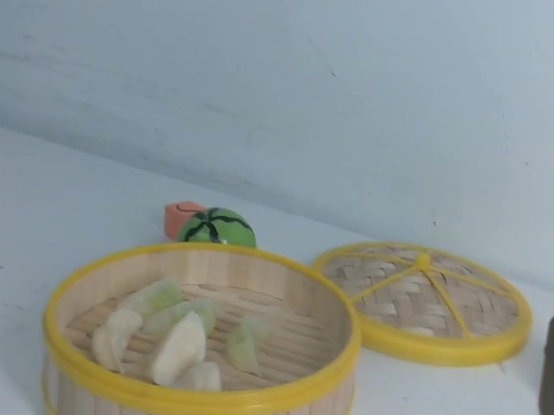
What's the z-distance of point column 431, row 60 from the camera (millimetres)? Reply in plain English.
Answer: The estimated depth of point column 431, row 60 from the camera is 784 millimetres.
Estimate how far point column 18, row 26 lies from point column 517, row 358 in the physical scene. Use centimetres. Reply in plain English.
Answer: The segment joining point column 517, row 358 and point column 18, row 26 has a length of 80.5 centimetres.
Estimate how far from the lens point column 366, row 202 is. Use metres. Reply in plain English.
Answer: Along the camera's viewing axis, point column 366, row 202 is 0.871 metres out.
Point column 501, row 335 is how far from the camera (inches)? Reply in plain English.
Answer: The estimated depth of point column 501, row 335 from the camera is 24.4 inches.
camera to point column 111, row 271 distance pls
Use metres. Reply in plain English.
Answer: Relative to the camera, point column 111, row 271 sits at a depth of 0.551 metres.
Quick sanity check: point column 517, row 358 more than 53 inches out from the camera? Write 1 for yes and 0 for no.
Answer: 0
